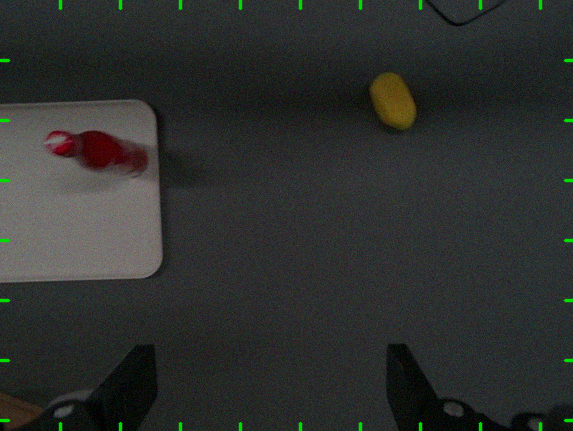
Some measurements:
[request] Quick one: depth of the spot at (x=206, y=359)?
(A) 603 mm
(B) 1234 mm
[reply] A
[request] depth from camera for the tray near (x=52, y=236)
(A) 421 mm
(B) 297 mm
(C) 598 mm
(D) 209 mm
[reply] C
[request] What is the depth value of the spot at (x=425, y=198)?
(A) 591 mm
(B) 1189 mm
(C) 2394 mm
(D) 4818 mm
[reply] A
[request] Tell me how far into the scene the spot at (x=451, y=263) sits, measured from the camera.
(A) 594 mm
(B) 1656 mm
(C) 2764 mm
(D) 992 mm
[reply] A
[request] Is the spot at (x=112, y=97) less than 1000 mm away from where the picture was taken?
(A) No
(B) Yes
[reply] B
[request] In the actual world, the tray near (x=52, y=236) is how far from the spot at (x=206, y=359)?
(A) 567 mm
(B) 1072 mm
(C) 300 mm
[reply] C
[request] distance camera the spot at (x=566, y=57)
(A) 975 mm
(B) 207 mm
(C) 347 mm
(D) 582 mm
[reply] D
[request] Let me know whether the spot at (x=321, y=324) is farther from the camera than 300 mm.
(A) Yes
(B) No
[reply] A
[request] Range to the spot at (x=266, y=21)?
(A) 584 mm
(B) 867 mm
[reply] A
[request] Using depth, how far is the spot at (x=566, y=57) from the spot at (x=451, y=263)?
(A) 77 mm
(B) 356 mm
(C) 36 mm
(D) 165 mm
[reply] B
